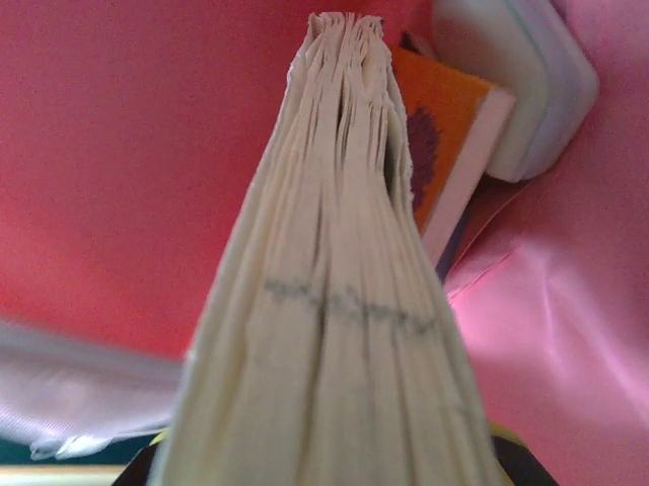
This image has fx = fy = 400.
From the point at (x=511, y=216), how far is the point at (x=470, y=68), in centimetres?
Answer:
8 centimetres
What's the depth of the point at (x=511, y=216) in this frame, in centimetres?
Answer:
22 centimetres
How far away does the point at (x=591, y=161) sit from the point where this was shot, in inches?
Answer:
7 inches
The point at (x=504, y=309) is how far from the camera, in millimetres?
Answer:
223 millimetres
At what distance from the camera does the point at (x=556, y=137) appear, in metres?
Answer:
0.19 metres
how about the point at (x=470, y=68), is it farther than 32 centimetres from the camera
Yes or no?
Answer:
No
